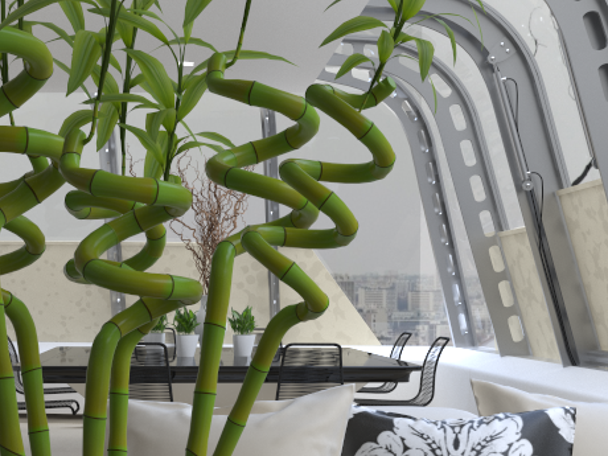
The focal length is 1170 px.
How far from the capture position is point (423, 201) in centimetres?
1093

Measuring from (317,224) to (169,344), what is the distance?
78.3 inches

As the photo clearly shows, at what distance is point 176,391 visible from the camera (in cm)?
744

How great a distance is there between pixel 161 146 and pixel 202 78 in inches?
4.1

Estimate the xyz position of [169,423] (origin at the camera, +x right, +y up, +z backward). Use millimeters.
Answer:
(-292, -427, -2555)

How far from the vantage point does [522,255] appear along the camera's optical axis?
897 centimetres

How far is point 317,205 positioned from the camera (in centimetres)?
94

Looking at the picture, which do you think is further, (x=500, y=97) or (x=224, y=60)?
(x=500, y=97)

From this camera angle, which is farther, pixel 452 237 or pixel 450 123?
pixel 452 237

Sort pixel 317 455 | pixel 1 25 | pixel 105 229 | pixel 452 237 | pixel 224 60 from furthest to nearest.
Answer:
pixel 452 237, pixel 317 455, pixel 224 60, pixel 105 229, pixel 1 25

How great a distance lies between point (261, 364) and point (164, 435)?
5.17ft

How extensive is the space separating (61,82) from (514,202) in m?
3.77

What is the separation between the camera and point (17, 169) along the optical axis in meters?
11.6

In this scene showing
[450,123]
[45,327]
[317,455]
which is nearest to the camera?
[317,455]

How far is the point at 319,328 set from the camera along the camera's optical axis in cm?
1154

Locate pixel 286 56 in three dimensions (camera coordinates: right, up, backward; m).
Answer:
(-0.12, 1.22, -8.49)

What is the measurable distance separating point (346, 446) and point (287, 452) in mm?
208

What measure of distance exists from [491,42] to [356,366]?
240 cm

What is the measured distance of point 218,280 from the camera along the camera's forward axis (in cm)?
110

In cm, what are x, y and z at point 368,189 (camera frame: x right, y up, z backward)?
(62, 36, -1124)

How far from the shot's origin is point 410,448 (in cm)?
252

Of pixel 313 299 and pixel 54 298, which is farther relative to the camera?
pixel 54 298

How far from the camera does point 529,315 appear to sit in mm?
9208
